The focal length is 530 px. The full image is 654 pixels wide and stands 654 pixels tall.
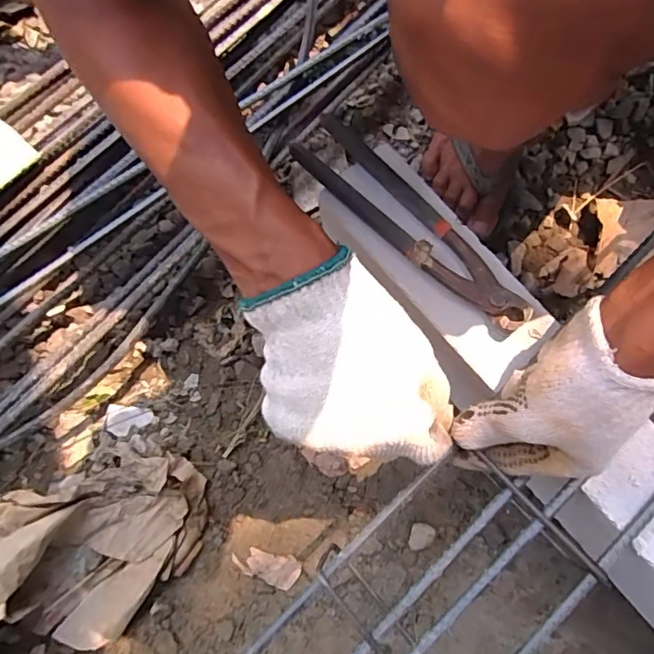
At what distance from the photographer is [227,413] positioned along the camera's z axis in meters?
0.605

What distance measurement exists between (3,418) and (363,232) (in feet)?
1.309

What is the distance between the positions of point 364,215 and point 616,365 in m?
0.216

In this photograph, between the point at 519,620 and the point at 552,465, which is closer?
the point at 552,465

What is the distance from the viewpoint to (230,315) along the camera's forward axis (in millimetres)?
610

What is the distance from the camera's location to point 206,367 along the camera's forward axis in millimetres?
618

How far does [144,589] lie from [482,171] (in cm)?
54.8

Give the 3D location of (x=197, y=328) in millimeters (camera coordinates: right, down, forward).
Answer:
(-140, 0, 618)

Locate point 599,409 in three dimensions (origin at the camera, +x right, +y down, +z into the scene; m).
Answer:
(0.152, 0.045, 0.280)

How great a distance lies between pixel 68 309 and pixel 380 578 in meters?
0.427

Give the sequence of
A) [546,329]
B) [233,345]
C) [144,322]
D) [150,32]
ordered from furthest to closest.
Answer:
1. [233,345]
2. [144,322]
3. [546,329]
4. [150,32]

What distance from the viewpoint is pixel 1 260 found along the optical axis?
0.515m

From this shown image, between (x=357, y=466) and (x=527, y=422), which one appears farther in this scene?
(x=357, y=466)

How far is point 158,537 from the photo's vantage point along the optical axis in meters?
0.577

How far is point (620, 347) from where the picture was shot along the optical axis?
26.6cm

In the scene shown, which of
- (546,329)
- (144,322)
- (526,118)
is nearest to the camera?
(526,118)

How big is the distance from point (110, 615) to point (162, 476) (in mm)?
142

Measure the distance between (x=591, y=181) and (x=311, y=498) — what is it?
1.604 ft

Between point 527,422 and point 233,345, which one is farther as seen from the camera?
point 233,345

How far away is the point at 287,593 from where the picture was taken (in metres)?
0.574

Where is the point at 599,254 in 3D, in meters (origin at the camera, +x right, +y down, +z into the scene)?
(0.308, -0.082, 0.562)

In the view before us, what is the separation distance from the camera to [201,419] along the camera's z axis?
2.000 feet

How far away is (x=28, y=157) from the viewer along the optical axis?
19.62 inches
